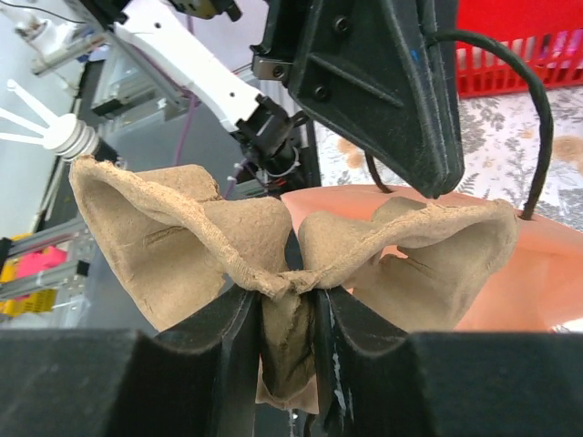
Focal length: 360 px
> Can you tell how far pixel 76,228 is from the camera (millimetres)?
815 mm
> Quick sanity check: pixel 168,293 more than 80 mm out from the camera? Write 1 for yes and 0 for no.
1
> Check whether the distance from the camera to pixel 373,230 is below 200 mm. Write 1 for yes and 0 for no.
1
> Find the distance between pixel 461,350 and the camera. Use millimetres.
32 mm
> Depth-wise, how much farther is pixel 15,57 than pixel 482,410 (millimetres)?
1838 mm
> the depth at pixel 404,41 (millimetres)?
128 mm
